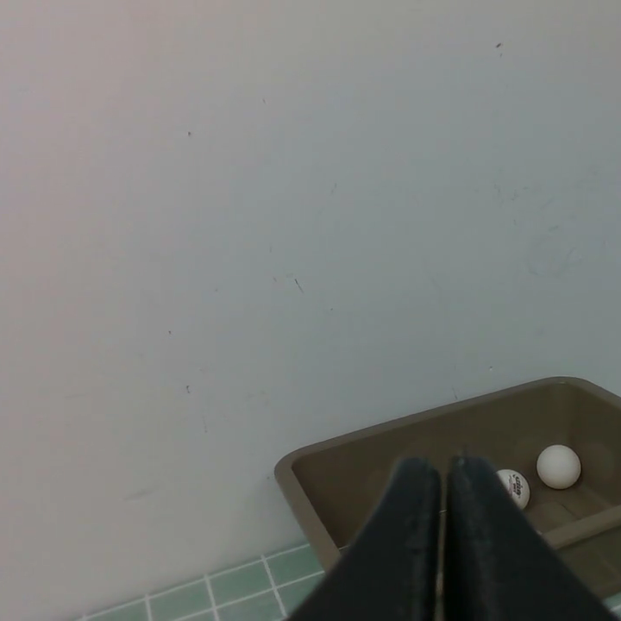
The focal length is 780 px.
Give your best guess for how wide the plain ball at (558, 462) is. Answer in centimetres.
~4.0 centimetres

